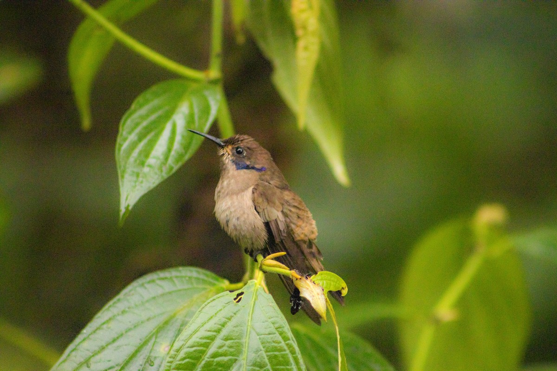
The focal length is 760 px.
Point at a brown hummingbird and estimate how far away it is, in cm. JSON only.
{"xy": [265, 212], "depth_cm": 34.9}
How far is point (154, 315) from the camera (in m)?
0.355
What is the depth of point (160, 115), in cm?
39.2
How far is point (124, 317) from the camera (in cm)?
35.3
